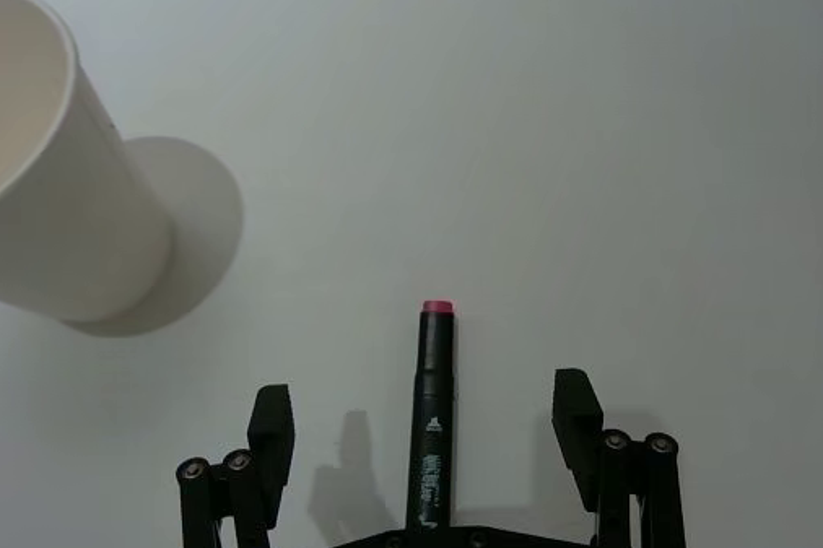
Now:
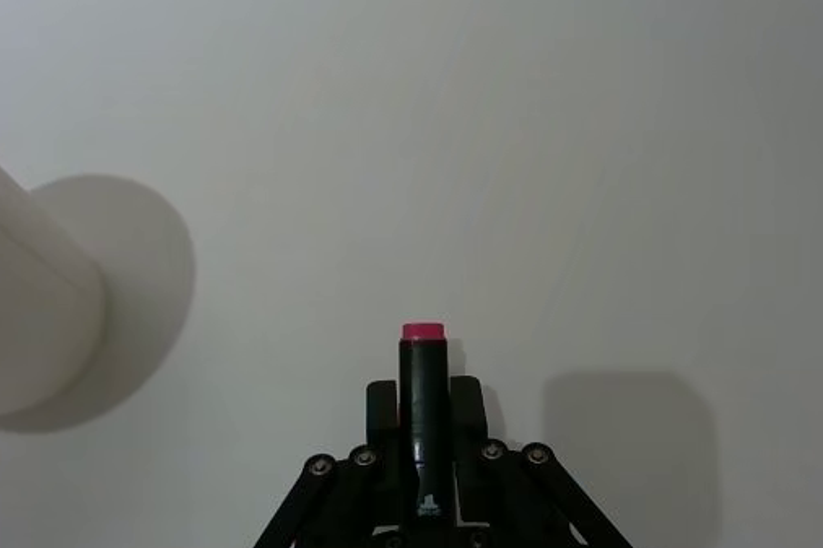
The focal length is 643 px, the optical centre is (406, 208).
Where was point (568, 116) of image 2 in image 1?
[568, 154]
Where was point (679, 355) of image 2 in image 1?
[644, 330]
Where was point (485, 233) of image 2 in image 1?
[503, 235]
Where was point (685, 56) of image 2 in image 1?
[658, 115]
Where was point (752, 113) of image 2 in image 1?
[706, 159]
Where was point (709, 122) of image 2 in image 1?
[674, 164]
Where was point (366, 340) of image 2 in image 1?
[413, 307]
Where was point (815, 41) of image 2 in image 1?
[756, 109]
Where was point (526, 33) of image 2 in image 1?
[539, 92]
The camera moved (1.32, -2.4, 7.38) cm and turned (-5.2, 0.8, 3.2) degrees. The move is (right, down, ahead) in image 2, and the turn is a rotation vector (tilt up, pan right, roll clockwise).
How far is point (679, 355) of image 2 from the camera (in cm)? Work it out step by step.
In image 1: (644, 330)
Lens distortion: small
Without the rotation = (644, 330) rotated by (5.2, -0.8, -3.2) degrees = (636, 257)
Parallax in y = 257 − 355 = -98 px
Pixels from centre = 257 − 208 = 49 px
Depth = (focal length × move down − pixels from centre × move ahead) / parallax = (643 × (-2.4) − 49 × 7.38) / (-98) = (-1543.2 − 361.62) / (-98) = -1904.82 / (-98) = 19.4 cm
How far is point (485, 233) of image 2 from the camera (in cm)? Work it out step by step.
In image 1: (503, 235)
Lens distortion: small
Without the rotation = (503, 235) rotated by (5.2, -0.8, -3.2) degrees = (494, 171)
Parallax in y = 171 − 233 = -62 px
Pixels from centre = 171 − 208 = -37 px
Depth = (focal length × move down − pixels from centre × move ahead) / parallax = (643 × (-2.4) − (-37) × 7.38) / (-62) = (-1543.2 − (-273.06)) / (-62) = -1270.14 / (-62) = 20.5 cm
